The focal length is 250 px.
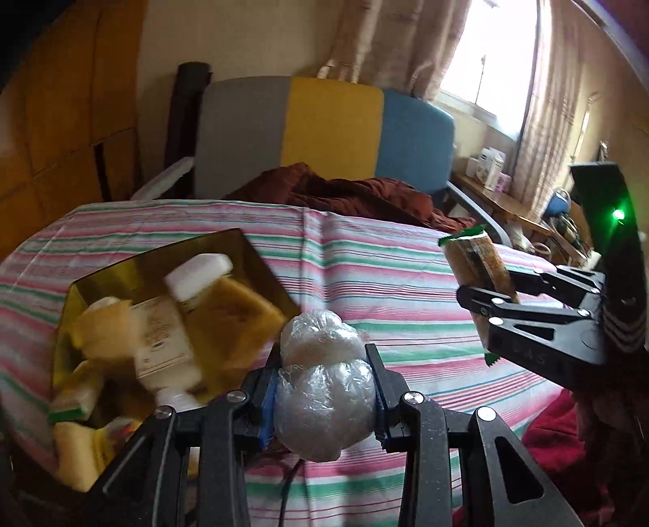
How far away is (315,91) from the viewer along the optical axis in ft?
2.547

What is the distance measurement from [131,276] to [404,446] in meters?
0.365

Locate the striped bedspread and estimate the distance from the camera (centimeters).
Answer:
(364, 259), 40.9 centimeters

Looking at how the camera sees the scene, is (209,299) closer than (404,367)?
Yes

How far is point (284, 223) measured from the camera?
458 millimetres

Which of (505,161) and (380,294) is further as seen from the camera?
(505,161)

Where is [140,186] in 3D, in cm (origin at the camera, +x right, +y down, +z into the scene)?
(-107.0, -57.5, 109.5)

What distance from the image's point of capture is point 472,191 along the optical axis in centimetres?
103.8

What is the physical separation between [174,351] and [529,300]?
629mm

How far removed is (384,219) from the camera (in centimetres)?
60.5

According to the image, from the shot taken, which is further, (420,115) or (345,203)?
(420,115)

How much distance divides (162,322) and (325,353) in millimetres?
183

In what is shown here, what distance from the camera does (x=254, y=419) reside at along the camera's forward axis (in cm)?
6.9

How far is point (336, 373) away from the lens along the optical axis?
3.55 inches

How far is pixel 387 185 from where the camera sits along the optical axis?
645 millimetres

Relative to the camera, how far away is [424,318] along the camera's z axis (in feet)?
1.078

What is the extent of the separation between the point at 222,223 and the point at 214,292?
27.3cm

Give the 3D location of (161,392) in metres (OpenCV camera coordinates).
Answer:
(-0.133, 0.089, 0.160)
